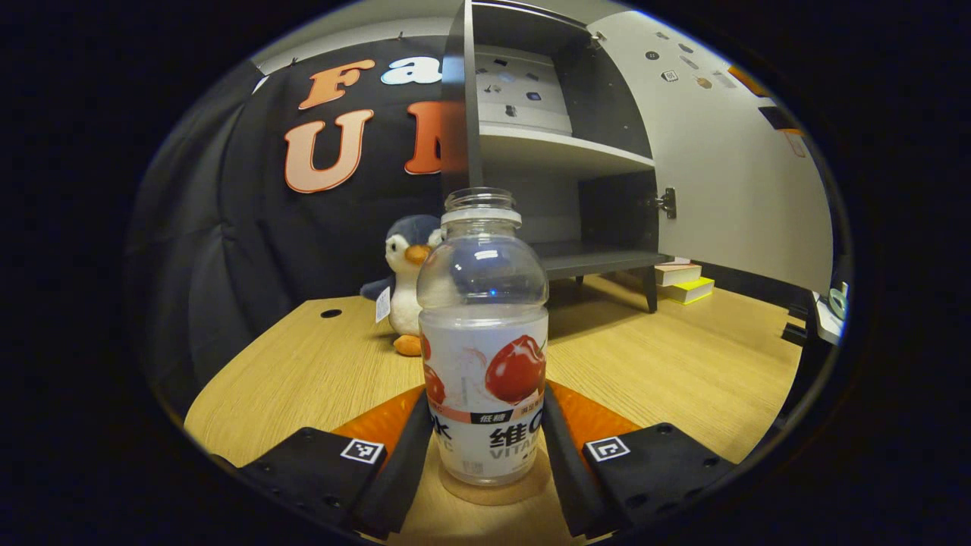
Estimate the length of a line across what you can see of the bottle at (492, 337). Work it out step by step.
Actual size ≈ 5.2 cm
Endpoints: (422, 337), (547, 337)
Apparent size = 547 - 422 = 125 px
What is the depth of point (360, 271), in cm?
66.2
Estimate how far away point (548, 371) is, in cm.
28.1
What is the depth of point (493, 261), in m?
0.095
